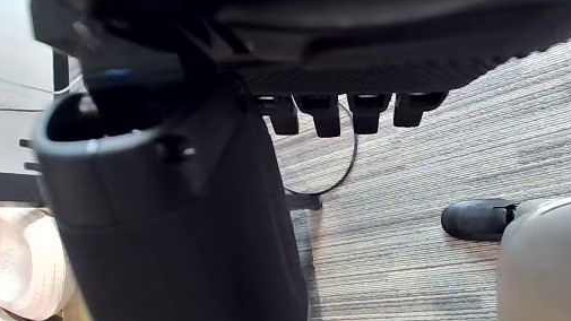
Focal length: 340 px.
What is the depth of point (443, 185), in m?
0.57
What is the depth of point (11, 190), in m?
0.25
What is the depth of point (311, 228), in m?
0.69
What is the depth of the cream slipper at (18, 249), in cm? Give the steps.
Real size ≈ 8.0 cm
Edge pixels: (18, 210), (18, 313)
Size in the image = 313 − 210 = 103 px
Depth = focal length × real size / size in the image = 340 × 8.0 / 103 = 26.4 cm
